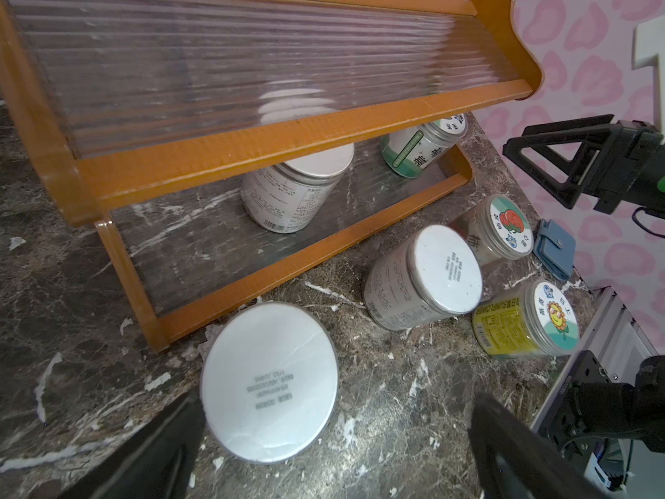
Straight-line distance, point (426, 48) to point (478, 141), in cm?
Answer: 36.3 cm
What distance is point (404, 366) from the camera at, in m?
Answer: 0.322 m
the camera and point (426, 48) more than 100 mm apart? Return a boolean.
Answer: true
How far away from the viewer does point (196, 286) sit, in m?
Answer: 0.261 m
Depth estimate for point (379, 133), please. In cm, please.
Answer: 20.4 cm
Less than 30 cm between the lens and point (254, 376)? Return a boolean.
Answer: true
